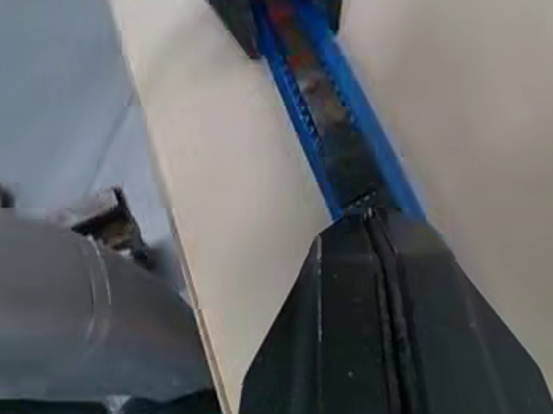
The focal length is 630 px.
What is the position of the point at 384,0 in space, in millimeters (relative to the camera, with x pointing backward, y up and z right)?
(-143, 49, 25)

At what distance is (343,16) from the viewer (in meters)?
0.14

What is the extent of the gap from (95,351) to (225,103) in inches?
12.74

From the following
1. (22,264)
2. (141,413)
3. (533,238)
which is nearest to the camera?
(533,238)

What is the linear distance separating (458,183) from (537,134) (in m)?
0.02

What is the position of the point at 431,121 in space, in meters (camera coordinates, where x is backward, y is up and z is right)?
(-0.125, 0.018, 0.032)

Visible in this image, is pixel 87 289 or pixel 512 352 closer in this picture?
pixel 512 352

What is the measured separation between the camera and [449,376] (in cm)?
6.0

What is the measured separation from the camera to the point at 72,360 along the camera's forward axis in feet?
1.35

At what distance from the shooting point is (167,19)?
153 millimetres

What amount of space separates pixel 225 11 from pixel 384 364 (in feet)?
0.29

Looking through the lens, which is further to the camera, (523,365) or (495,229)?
(495,229)

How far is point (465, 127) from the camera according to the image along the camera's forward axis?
0.403 ft

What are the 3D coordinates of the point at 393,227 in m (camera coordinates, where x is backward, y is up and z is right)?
(-0.082, -0.003, 0.015)

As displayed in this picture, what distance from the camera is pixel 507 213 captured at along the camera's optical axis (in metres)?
0.11

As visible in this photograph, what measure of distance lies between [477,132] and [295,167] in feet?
0.12

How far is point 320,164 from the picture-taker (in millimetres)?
119

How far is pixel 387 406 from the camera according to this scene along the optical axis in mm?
58

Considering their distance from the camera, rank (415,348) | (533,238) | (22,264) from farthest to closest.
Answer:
(22,264)
(533,238)
(415,348)

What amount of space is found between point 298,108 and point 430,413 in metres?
0.08

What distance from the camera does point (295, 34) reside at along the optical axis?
0.428ft

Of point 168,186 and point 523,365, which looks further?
point 168,186
